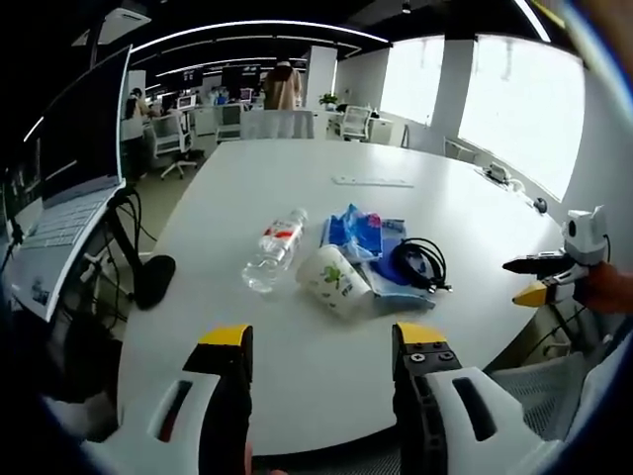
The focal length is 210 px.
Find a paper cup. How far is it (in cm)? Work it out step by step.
Position in the image: (326, 272)
Endpoints: (311, 256), (354, 308)
Span in the image = sqrt((354 - 311)^2 + (308 - 256)^2) = 67 px
Physical span ≈ 8.3 cm
Depth = focal length * physical span / span in the image = 210 * 8.3 / 67 = 26.0 cm
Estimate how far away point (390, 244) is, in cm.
37.4
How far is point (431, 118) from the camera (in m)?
2.650
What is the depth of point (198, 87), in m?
2.194
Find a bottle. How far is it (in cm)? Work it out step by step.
Position in the image: (280, 239)
Endpoints: (260, 239), (292, 257)
Span in the image = sqrt((292 - 260)^2 + (257 - 239)^2) = 37 px
Physical span ≈ 5.3 cm
Depth = focal length * physical span / span in the image = 210 * 5.3 / 37 = 30.1 cm
